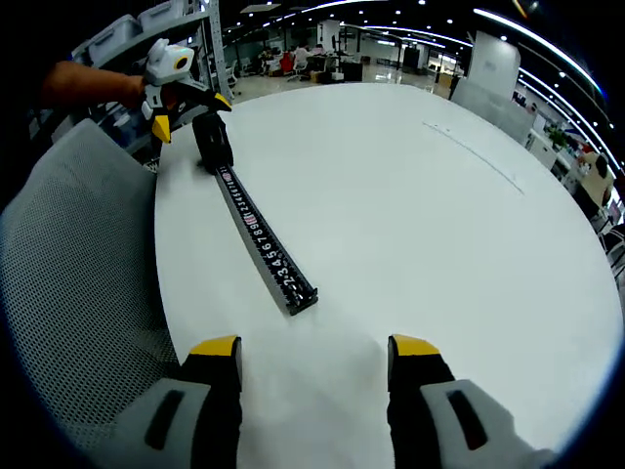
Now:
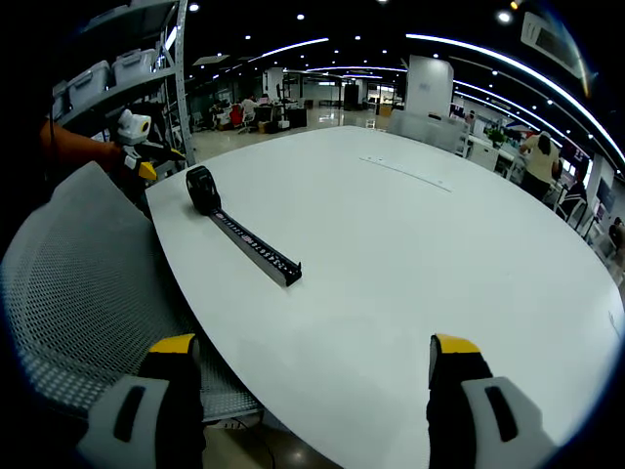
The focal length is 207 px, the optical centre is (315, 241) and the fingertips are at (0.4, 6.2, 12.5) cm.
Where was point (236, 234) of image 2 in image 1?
[238, 209]
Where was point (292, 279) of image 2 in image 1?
[299, 305]
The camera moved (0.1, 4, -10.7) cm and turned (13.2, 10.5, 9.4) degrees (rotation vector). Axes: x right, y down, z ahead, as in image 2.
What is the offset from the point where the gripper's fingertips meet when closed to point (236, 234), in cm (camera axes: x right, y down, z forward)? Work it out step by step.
In image 1: (238, 209)
Lens distortion: small
With the camera's turn undone = (238, 209) rotated by (-13.2, -10.5, -9.4) degrees = (191, 274)
Disparity in x = 191 − 236 = -45 px
Pixels from centre = 191 − 315 = -124 px
Depth = (focal length × move right − pixels from centre × move ahead) / disparity = (207 × 0.1 − (-124) × (-10.7)) / (-45) = (20.7 − 1326.8) / (-45) = -1306.1 / (-45) = 29.0 cm
Right of the camera ≈ -11.7 cm
Down from the camera ≈ -1.2 cm
Offset = (right, down, depth) − fingertips = (-11.7, -1.2, 29.0) − (0.4, 6.2, 12.5) = (-12.1, -7.4, 16.5) cm
Between the fingers? no
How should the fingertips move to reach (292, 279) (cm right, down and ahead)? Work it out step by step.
In image 1: (299, 305)
Lens distortion: small
With the camera's turn undone = (299, 305) rotated by (-13.2, -10.5, -9.4) degrees = (273, 371)
Disparity in y = 371 − 279 = 92 px
Pixels from centre = 371 − 241 = 130 px
Depth = (focal length × move down − pixels from centre × move ahead) / disparity = (207 × 4 − 130 × (-10.7)) / 92 = (828 − (-1391)) / 92 = 2219 / 92 = 24.1 cm
Right of the camera = (x − centre x) × depth / focal length = (292 − 315) × 24.1 / 207 = -2.7 cm
Down from the camera = (y − centre y) × depth / focal length = (279 − 241) × 24.1 / 207 = 4.4 cm
Offset = (right, down, depth) − fingertips = (-2.7, 4.4, 24.1) − (0.4, 6.2, 12.5) = (-3.1, -1.8, 11.6) cm
Between the fingers? no
